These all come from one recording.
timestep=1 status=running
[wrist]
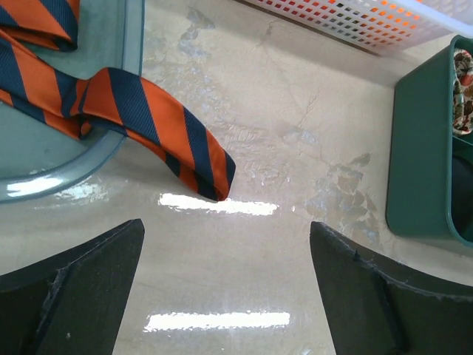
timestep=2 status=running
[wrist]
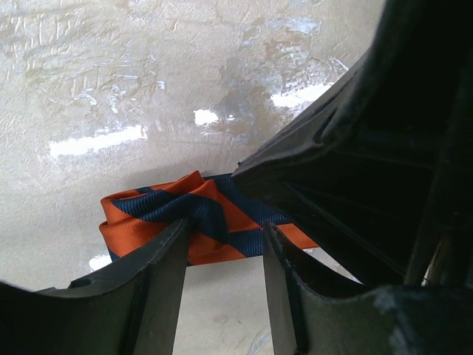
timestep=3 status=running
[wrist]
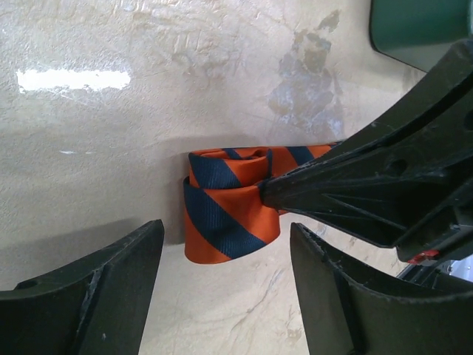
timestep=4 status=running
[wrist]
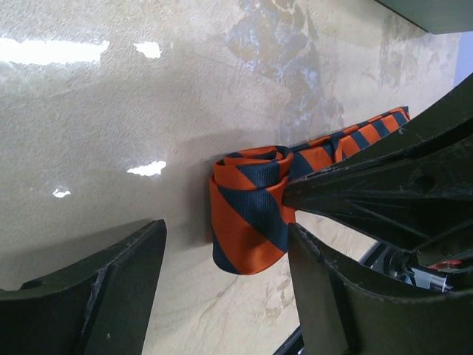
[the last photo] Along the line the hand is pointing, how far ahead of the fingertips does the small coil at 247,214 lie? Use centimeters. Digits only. 0.7
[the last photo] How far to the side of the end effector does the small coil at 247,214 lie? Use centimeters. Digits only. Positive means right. +1.2
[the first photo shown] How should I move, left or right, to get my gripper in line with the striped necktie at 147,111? left
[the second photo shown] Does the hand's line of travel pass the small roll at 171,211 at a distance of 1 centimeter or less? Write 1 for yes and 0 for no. 0
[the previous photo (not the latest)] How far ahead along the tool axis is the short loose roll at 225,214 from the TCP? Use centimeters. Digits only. 1.1
